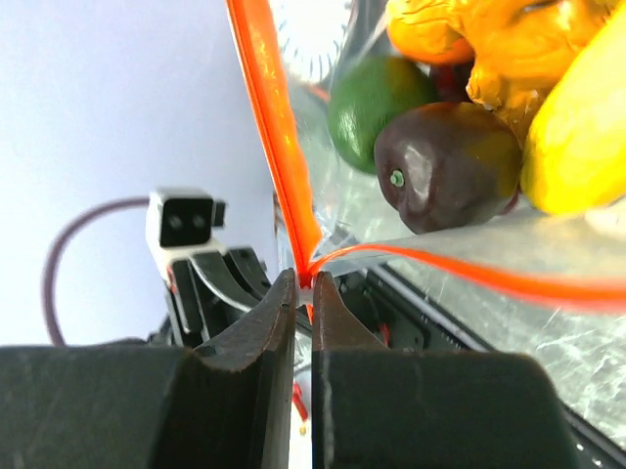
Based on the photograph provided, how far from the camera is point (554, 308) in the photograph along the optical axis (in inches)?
11.56

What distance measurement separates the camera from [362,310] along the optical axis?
486 mm

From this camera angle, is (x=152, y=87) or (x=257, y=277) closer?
(x=257, y=277)

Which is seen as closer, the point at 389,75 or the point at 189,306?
the point at 389,75

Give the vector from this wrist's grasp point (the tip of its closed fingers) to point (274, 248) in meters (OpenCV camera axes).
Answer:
(-0.087, 0.014, 0.619)

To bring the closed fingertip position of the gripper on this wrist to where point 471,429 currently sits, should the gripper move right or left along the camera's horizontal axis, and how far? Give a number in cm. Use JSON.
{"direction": "right", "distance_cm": 1.7}

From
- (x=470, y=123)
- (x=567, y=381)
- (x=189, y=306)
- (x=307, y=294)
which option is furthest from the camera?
(x=567, y=381)

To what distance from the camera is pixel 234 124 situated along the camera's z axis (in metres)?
0.609

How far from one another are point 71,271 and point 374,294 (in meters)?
0.471

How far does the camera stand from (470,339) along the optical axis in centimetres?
37.9

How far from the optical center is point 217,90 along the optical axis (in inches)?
22.51

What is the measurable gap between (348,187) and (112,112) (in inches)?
13.25

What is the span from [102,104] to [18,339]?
0.402m

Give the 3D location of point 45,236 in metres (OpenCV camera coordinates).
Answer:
(-0.401, 0.006, 0.554)

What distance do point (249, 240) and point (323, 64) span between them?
1.228ft

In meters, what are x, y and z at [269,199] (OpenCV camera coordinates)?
(-0.094, -0.060, 0.709)

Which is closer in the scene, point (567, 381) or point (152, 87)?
point (567, 381)

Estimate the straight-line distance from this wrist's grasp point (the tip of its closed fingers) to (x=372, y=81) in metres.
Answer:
0.131

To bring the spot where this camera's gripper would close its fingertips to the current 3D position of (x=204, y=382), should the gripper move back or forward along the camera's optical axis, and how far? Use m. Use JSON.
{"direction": "back", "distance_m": 0.109}

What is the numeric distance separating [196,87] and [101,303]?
393 millimetres

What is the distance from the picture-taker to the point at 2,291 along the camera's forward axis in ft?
1.829

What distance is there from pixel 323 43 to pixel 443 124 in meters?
0.322

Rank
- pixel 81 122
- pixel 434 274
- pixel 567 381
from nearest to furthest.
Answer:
pixel 567 381 < pixel 434 274 < pixel 81 122

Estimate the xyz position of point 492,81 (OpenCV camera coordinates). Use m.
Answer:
(0.090, -0.079, 0.199)

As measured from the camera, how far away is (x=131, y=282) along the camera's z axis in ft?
2.142

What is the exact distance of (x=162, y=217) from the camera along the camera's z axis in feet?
0.901

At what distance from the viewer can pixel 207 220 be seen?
0.299 m
